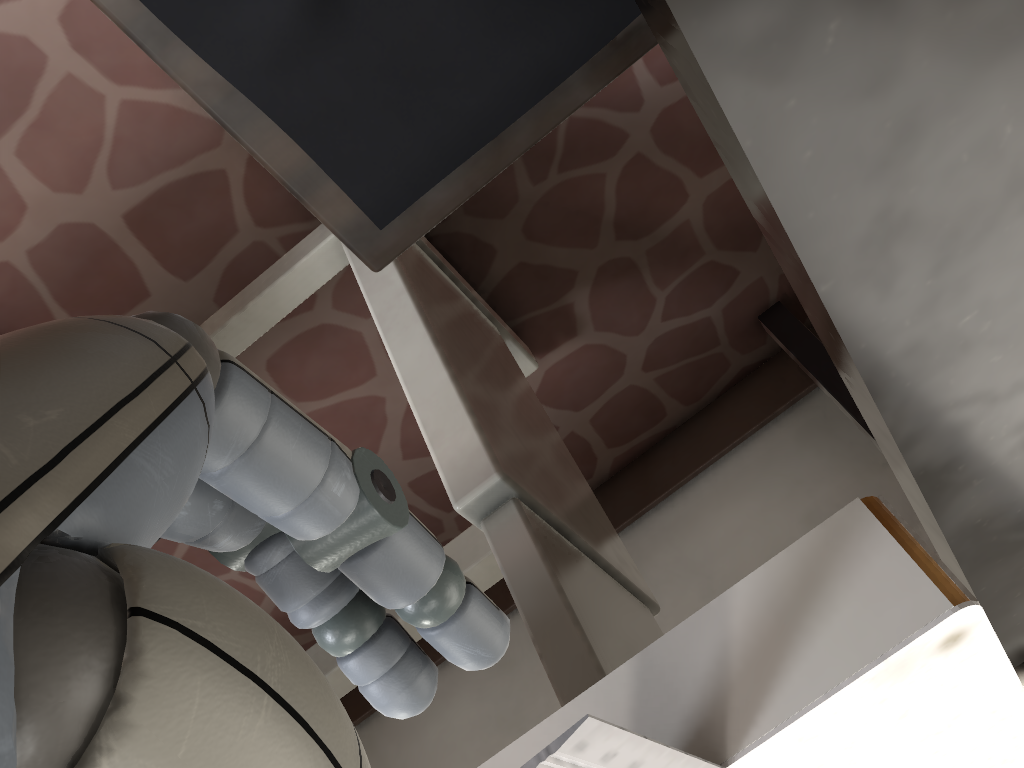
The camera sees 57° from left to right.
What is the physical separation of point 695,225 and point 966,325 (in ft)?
3.01

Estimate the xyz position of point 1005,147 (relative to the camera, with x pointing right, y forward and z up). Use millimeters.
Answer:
(100, 192, 48)

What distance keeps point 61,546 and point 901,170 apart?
0.16 meters

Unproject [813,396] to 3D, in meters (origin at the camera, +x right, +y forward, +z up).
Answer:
(0.400, 1.253, -0.017)

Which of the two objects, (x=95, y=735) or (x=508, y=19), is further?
(x=508, y=19)

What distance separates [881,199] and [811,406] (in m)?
1.11

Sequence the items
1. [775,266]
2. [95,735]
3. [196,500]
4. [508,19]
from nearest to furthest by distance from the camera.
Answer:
[95,735] < [196,500] < [508,19] < [775,266]

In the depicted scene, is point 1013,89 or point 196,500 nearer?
point 196,500

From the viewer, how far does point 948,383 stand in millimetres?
236

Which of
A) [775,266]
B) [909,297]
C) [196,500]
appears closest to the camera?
[196,500]

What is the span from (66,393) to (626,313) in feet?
3.58

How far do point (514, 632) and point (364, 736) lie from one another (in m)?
0.27

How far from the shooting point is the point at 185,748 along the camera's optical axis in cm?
7.6

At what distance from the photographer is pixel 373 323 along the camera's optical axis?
41.08 inches

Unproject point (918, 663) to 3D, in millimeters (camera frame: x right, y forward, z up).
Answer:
(93, 217, -64)

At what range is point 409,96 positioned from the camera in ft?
1.48

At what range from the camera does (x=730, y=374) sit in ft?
4.27

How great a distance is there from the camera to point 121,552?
3.29 inches

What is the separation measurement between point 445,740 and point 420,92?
1.03 metres

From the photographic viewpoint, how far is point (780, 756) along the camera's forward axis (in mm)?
222

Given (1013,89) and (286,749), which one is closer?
(286,749)

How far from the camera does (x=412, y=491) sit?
1227 millimetres

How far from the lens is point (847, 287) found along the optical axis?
0.659 ft
